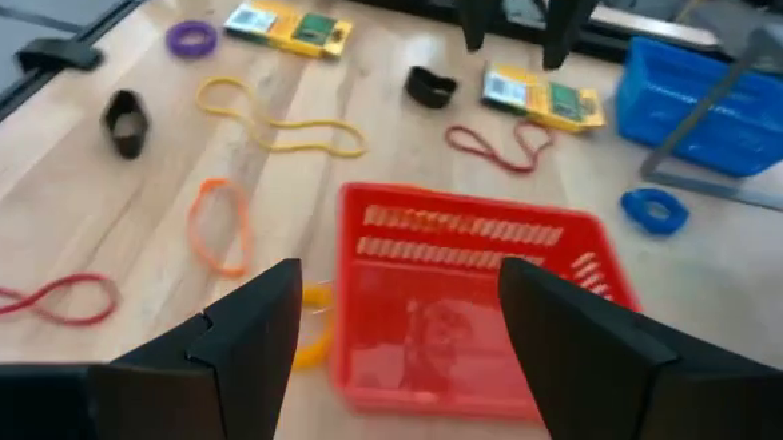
- What's the offset between my fingertips and the red basket seen at (422, 353), per axis of my own frame in cm? Return JSON. Positive means left and down and forward.
- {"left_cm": -2.5, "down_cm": 10.6, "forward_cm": 9.7}
